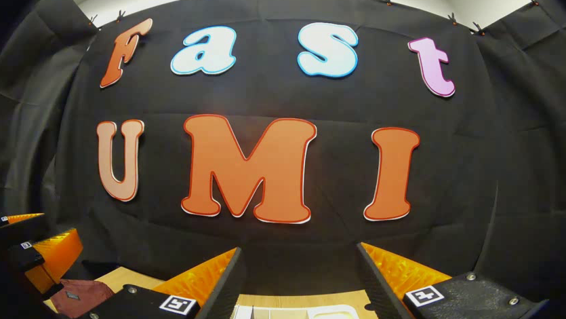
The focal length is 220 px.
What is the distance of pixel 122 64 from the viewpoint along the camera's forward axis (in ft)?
1.902

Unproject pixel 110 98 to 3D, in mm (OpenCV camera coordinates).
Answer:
(-632, -241, 573)

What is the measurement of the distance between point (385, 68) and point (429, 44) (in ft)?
0.927

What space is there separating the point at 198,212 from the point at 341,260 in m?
0.450

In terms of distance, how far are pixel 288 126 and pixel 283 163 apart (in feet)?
0.344

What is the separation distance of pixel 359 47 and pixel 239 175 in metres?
0.555

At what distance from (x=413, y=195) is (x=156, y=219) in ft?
2.574

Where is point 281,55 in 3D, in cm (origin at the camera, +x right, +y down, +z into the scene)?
(-0.6, -33.9, 56.2)

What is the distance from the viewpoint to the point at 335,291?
0.638 m

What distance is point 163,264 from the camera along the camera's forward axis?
607 mm

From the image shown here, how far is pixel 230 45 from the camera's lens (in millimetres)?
577

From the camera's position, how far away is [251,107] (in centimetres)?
55.2

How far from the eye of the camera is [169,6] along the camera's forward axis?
57.2cm

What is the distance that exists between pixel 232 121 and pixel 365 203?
1.417ft

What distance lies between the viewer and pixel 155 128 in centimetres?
55.9

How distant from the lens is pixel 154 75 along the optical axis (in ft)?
1.872

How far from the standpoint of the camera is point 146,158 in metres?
0.561

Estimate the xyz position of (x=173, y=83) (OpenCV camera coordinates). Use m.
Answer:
(-0.338, -0.260, 0.567)
